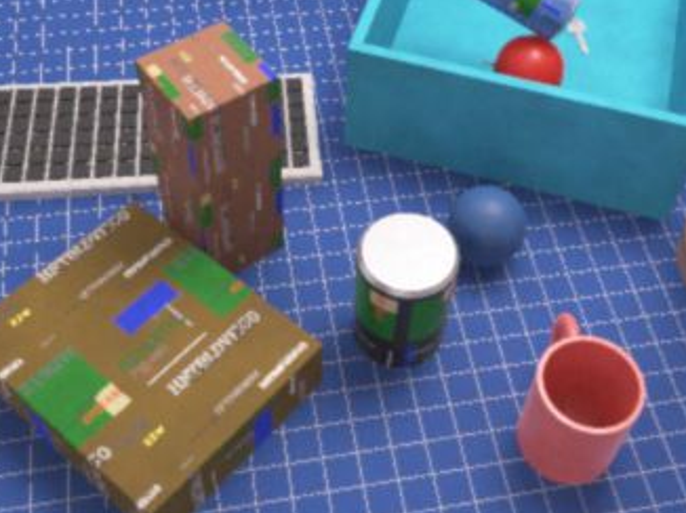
### how much behind the spot at pixel (158, 104) is the spot at pixel (289, 80)
Give it in meters.
0.247

### Who's closer to the camera, the spot at pixel (436, 13) or the spot at pixel (230, 343)?
spot at pixel (230, 343)

### What's the camera's distance to the box at (146, 366), in meters?
0.696

### I need to know: is the spot at pixel (506, 148) nearer the camera than the spot at pixel (615, 47) is?
yes

### At what distance from the camera does the spot at pixel (285, 112) appear, in meters?
0.900

